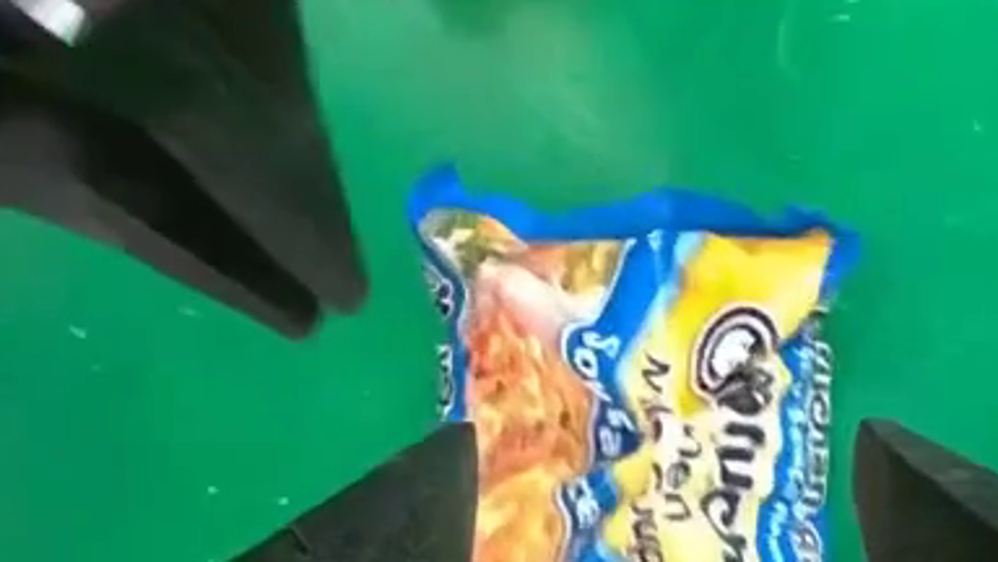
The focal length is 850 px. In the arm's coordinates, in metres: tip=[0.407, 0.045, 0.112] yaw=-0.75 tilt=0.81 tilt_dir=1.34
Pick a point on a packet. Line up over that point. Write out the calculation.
Packet: at (638, 352)
Going straight down, the gripper lands at: (836, 518)
Error right in the image ≈ -0.037 m
Error up in the image ≈ 0.037 m
Image right, in the arm's axes = (cos(yaw), sin(yaw)) = (cos(-0.75), sin(-0.75)) = (0.732, -0.682)
Image up, in the arm's axes = (-sin(yaw), cos(yaw)) = (0.682, 0.732)
Move = error right * image right + error up * image up = -0.037 * (0.732, -0.682) + 0.037 * (0.682, 0.732) = (-0.002, 0.052) m
Goal = tip + move = (0.407, 0.045) + (-0.002, 0.052) = (0.405, 0.097) m
Distance to move = sqrt((-0.002)^2 + 0.052^2) = 0.052 m
Lined up to begin with (within 0.02 m)? 0.052 >= 0.02, so no
